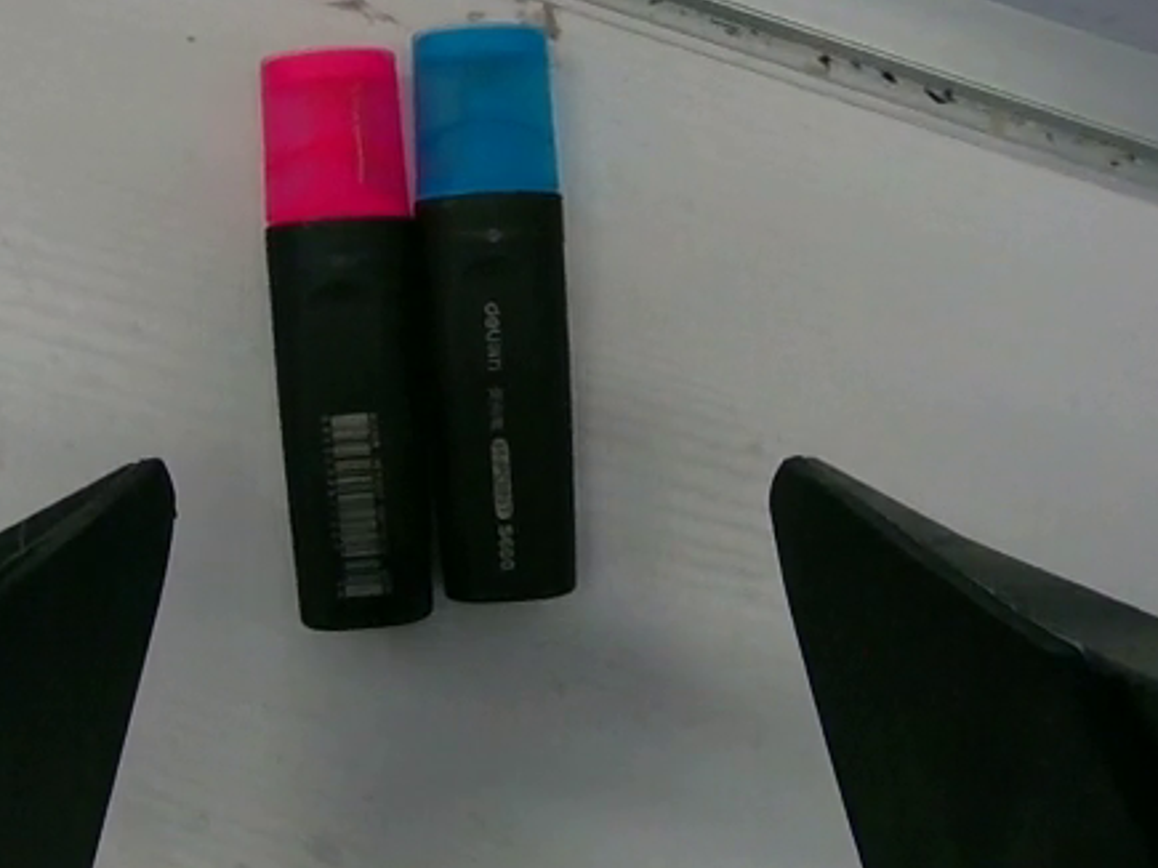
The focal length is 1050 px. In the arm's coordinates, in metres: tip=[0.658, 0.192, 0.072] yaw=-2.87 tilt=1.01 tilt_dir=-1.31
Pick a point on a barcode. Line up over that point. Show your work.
Barcode: at (355, 443)
Where the gripper would land: (466, 430)
Error right in the image: about -0.019 m
Error up in the image: about -0.002 m
Image right, in the arm's axes = (cos(yaw), sin(yaw)) = (cos(-2.87), sin(-2.87)) = (-0.963, -0.268)
Image up, in the arm's axes = (-sin(yaw), cos(yaw)) = (0.268, -0.963)
Move = error right * image right + error up * image up = -0.019 * (-0.963, -0.268) + (-0.002) * (0.268, -0.963) = (0.018, 0.007) m
Goal = tip + move = (0.658, 0.192) + (0.018, 0.007) = (0.676, 0.199) m
Length of the move = sqrt(0.018^2 + 0.007^2) = 0.019 m
Lined up before moving (within 0.02 m)? 0.019 < 0.02, so yes
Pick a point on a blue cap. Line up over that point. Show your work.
Blue cap: at (485, 86)
Where the gripper would land: (466, 430)
Error right in the image: about 0.004 m
Error up in the image: about 0.062 m
Image right, in the arm's axes = (cos(yaw), sin(yaw)) = (cos(-2.87), sin(-2.87)) = (-0.963, -0.268)
Image up, in the arm's axes = (-sin(yaw), cos(yaw)) = (0.268, -0.963)
Move = error right * image right + error up * image up = 0.004 * (-0.963, -0.268) + 0.062 * (0.268, -0.963) = (0.013, -0.061) m
Goal = tip + move = (0.658, 0.192) + (0.013, -0.061) = (0.671, 0.131) m
Length of the move = sqrt(0.013^2 + (-0.061)^2) = 0.062 m
Lined up before moving (within 0.02 m)? 0.062 >= 0.02, so no
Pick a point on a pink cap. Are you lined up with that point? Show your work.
Pink cap: at (331, 99)
Where the gripper would land: (466, 430)
Error right in the image: about -0.025 m
Error up in the image: about 0.060 m
Image right, in the arm's axes = (cos(yaw), sin(yaw)) = (cos(-2.87), sin(-2.87)) = (-0.963, -0.268)
Image up, in the arm's axes = (-sin(yaw), cos(yaw)) = (0.268, -0.963)
Move = error right * image right + error up * image up = -0.025 * (-0.963, -0.268) + 0.060 * (0.268, -0.963) = (0.040, -0.051) m
Goal = tip + move = (0.658, 0.192) + (0.040, -0.051) = (0.698, 0.141) m
Length of the move = sqrt(0.040^2 + (-0.051)^2) = 0.065 m
Lined up (within 0.02 m)? 0.065 >= 0.02, so no
